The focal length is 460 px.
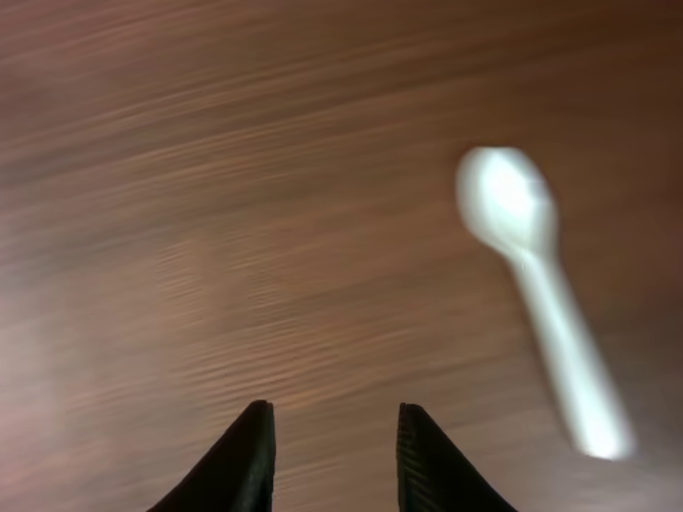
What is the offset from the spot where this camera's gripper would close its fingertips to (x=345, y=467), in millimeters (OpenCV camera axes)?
(3, 70, 132)

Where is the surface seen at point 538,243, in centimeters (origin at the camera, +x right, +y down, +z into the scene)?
(9.9, -0.6, 23.3)

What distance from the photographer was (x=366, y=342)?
23.2 centimetres

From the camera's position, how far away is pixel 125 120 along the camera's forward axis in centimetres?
23.8

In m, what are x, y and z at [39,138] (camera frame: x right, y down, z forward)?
(-0.158, -0.061, 0.236)

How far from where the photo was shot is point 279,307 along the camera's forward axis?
23.2cm

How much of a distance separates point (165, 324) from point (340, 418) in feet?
0.326

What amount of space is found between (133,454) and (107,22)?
8.85 inches

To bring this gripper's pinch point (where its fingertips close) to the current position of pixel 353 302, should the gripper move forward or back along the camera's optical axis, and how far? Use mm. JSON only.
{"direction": "forward", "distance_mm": 139}

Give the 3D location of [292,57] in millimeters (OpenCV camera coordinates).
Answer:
(-26, -105, 243)

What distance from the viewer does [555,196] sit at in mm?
240

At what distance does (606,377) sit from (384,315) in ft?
0.381

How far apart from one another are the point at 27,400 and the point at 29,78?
0.166 metres

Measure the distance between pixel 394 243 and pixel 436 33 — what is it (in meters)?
0.115

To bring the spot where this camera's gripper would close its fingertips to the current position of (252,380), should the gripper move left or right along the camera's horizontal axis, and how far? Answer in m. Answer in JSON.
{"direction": "left", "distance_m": 0.043}

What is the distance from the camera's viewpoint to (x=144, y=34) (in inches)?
9.52

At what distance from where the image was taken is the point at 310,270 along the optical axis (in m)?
0.234

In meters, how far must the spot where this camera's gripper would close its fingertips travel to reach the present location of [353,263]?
0.144

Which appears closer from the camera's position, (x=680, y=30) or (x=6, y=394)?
(x=6, y=394)

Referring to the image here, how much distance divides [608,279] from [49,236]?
0.287 meters

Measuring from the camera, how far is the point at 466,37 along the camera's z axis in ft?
0.806

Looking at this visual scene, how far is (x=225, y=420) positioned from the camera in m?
0.228

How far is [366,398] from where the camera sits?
23.0 cm
